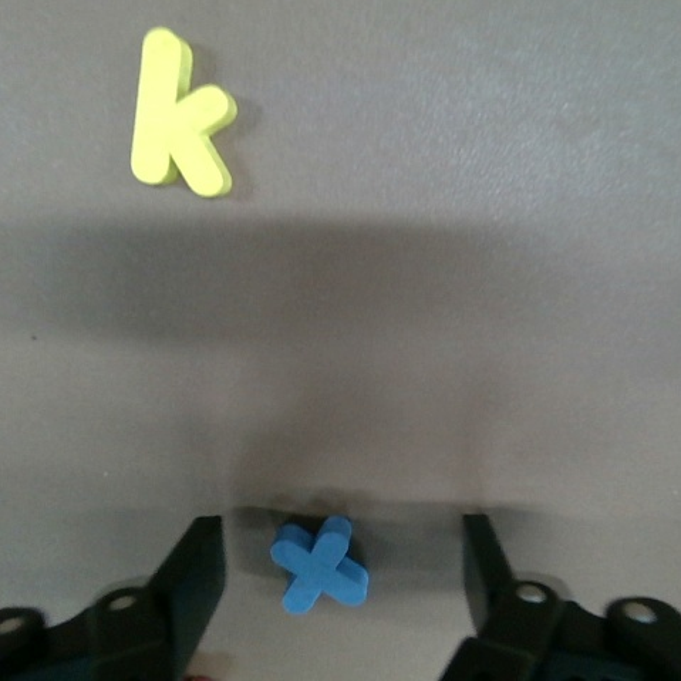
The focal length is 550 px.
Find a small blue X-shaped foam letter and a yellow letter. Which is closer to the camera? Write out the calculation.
Small blue X-shaped foam letter: pixel (320, 566), depth ≈ 14.9 cm
Yellow letter: pixel (178, 120), depth ≈ 12.4 cm
Comparison: 12.4 < 14.9
Answer: yellow letter
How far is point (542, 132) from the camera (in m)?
0.129
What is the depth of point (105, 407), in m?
0.149
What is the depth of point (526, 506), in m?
0.151
